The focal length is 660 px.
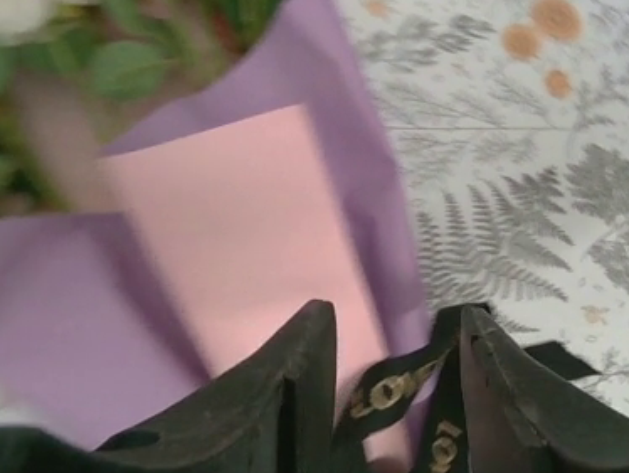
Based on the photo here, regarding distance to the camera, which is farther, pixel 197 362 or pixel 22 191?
pixel 22 191

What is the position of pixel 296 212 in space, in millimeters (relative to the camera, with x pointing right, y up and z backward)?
(-6, 8, -229)

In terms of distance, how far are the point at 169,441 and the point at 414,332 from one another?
25.7cm

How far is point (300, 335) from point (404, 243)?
8.48 inches

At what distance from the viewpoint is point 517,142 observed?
16.48 inches

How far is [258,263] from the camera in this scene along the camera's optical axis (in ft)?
0.780

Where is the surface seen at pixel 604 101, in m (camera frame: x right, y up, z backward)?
(0.205, 0.095, -0.444)

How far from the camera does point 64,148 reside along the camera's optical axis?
13.66 inches

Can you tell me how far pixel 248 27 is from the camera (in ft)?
1.253

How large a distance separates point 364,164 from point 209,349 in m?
0.148

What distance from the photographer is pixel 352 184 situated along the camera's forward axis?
0.357m

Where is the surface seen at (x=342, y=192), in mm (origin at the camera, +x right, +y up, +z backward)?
(16, 23, -354)

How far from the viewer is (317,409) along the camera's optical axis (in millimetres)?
120

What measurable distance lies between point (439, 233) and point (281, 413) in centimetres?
31.0

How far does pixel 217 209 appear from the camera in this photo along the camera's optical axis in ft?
0.769

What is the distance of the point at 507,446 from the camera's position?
8.1 centimetres

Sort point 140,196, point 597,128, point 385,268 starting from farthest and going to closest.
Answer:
point 597,128, point 385,268, point 140,196

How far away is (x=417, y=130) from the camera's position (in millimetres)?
407

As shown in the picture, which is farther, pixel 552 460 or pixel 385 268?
pixel 385 268

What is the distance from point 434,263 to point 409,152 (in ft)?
0.234

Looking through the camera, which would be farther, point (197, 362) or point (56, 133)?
point (56, 133)

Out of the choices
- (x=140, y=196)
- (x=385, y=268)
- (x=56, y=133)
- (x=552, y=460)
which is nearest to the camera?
(x=552, y=460)

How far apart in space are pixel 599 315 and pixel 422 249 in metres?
0.121
